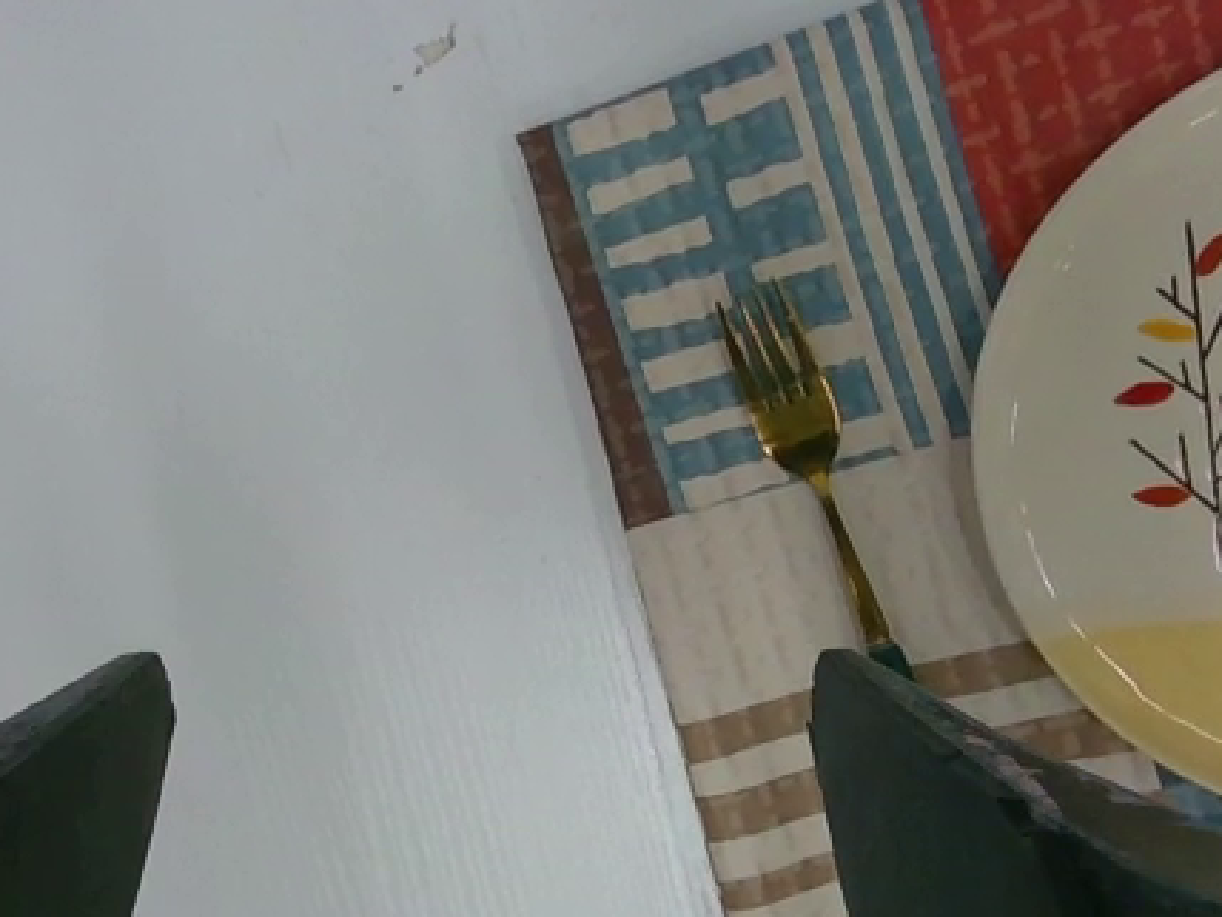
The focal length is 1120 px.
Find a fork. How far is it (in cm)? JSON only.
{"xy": [784, 388], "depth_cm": 33.3}
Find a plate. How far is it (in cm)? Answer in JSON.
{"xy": [1183, 408], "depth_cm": 29.7}
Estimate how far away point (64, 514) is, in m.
0.419
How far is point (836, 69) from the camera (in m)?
0.320
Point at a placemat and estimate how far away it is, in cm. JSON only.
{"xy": [873, 158], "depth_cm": 32.2}
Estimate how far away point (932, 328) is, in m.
0.322
